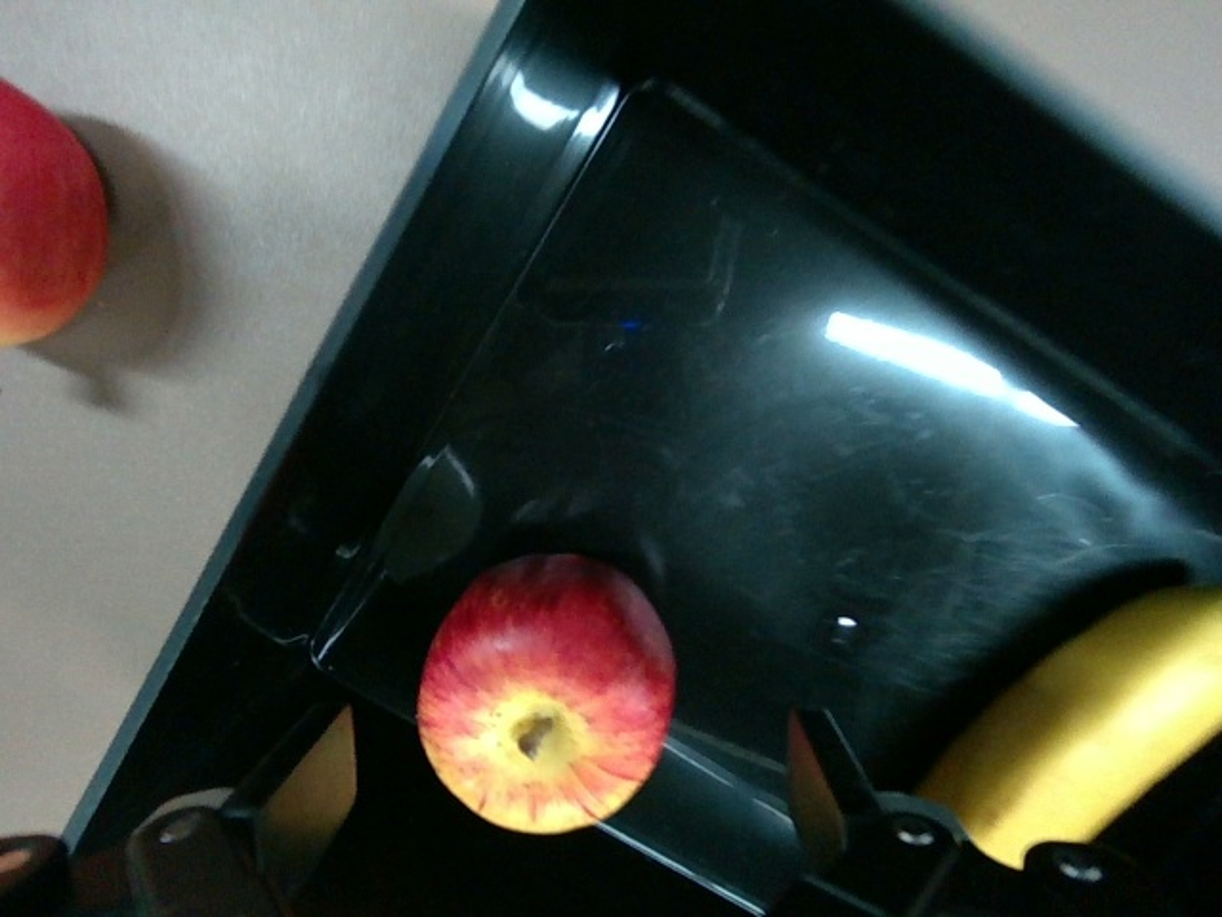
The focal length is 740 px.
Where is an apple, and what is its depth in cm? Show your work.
Location: (547, 692)
Opposite edges: (519, 831), (574, 556)
Apparent span = √((574 − 519)² + (831 − 556)²) = 280 px
Actual span ≈ 7.3 cm
Depth = focal length × actual span ÷ apparent span = 740 × 7.3 ÷ 280 = 19.3 cm
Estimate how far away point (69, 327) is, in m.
0.24
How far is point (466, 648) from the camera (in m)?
0.19
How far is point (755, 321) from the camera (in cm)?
22.7
